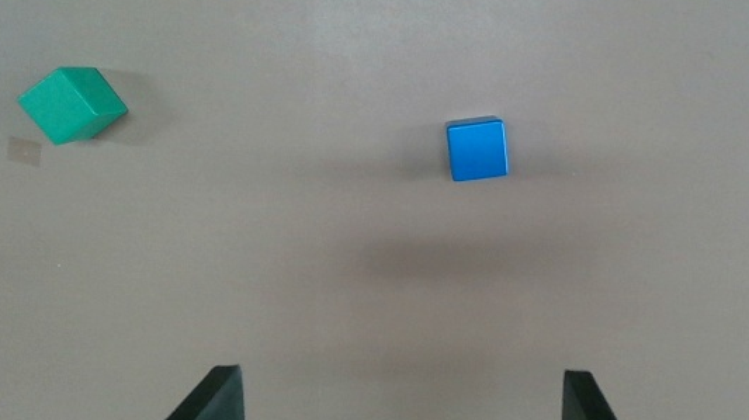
* **the blue cube @ (478, 156) or the green cube @ (72, 104) closer to end-of-arm tool:** blue cube
